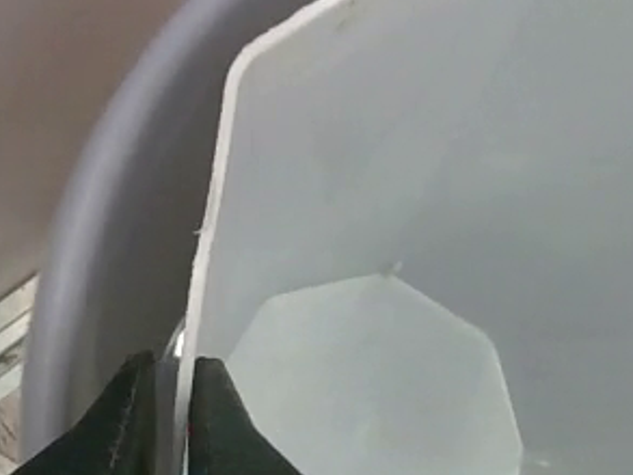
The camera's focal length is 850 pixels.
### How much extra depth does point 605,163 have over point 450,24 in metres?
0.055

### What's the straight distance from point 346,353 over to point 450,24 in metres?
0.137

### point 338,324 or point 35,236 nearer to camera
point 338,324

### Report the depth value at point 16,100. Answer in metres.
0.271

